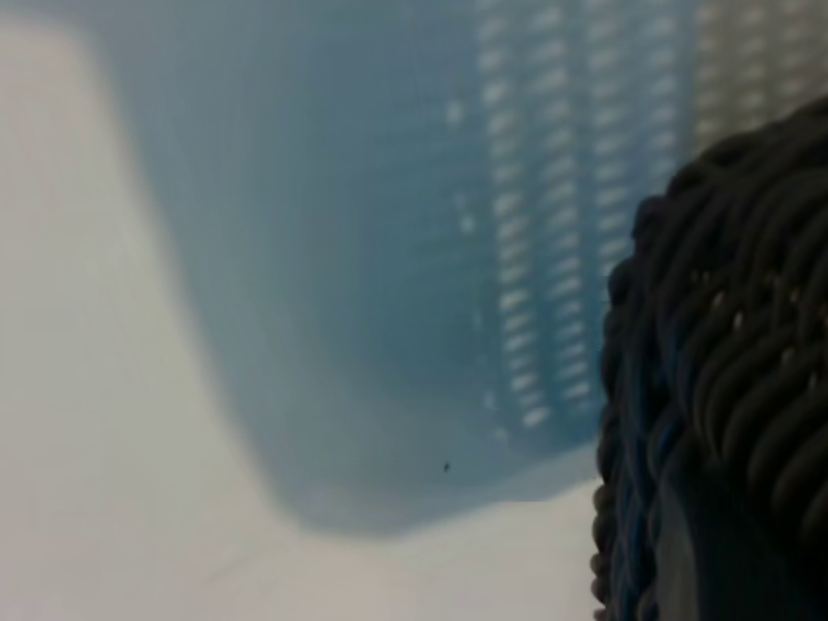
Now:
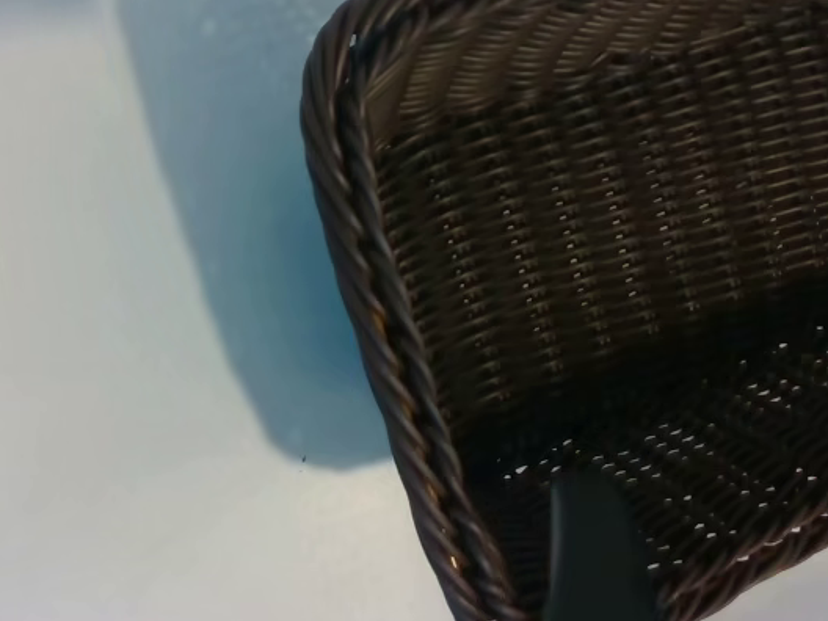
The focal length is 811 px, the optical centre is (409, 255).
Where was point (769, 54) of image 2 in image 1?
out of view
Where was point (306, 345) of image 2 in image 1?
[433, 377]
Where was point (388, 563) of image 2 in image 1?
[453, 607]
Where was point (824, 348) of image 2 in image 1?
out of view
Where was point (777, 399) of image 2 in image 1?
out of view
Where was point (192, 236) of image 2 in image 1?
[322, 227]
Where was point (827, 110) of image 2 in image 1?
out of view
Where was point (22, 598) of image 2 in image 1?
out of view
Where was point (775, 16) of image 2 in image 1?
out of view
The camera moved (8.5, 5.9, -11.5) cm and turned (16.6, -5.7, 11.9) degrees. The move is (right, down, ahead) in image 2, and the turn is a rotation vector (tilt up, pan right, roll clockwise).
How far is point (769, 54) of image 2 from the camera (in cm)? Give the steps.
Match in image 1: out of view, so can't triangulate
Estimated depth ≈ 37.1 cm
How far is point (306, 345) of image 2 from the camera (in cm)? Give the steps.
Match in image 1: (433, 377)
Lens distortion: small
Corrected for the turn = (433, 377) rotated by (-16.6, 5.7, -11.9) degrees = (574, 619)
Disparity in y = 619 - 345 = 274 px
Pixels from centre = 619 - 255 = 364 px
Depth = (focal length · move down - pixels from centre · move ahead) / disparity = (811 · 5.9 - 364 · (-11.5)) / 274 = (4784.9 - (-4186)) / 274 = 8970.9 / 274 = 32.7 cm
